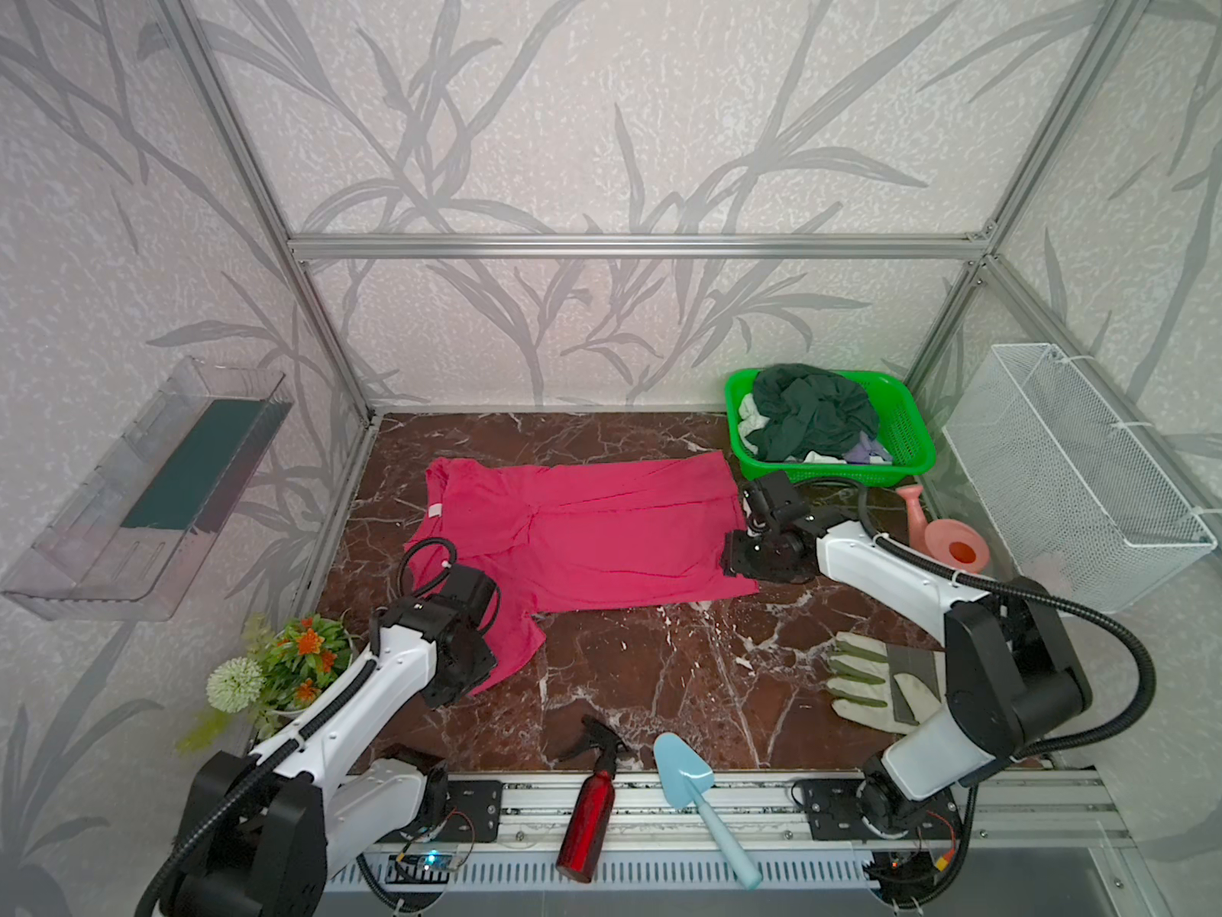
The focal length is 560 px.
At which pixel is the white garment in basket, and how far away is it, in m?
(751, 419), 1.186 m
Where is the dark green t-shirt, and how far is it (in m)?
(809, 408), 1.065 m
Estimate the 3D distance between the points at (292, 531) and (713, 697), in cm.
78.1
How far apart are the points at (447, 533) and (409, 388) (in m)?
0.39
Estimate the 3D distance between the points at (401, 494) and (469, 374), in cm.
29.8
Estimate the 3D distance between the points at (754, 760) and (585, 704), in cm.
25.4
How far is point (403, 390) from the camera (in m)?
1.25
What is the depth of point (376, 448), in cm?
117.4
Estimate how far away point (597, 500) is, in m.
1.08
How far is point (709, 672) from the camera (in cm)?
87.7
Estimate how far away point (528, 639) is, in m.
0.90
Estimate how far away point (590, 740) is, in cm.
80.3
